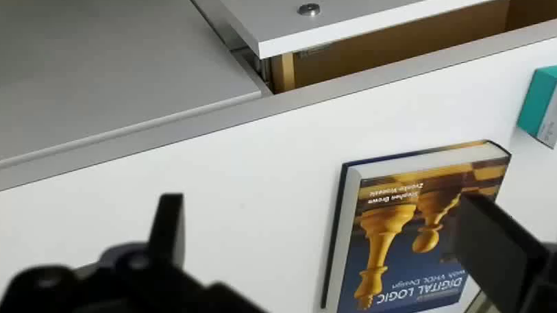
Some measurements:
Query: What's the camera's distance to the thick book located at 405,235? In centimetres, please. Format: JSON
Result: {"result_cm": 60.5}
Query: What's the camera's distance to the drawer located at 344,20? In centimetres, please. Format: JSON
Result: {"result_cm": 53.6}
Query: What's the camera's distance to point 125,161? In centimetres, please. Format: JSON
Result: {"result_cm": 46.5}
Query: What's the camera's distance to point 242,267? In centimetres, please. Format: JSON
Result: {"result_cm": 59.1}
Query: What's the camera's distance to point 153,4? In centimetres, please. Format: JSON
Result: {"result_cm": 81.3}
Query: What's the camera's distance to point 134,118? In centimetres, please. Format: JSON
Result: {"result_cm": 51.0}
